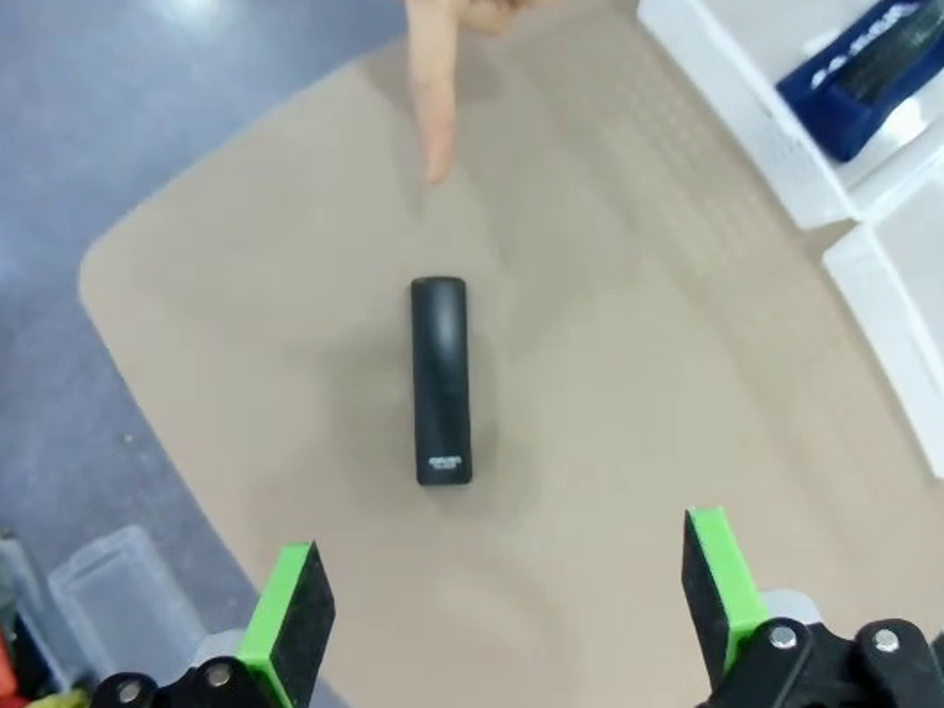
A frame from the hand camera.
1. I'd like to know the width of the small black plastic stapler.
2.8 cm
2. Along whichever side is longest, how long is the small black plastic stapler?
11.0 cm
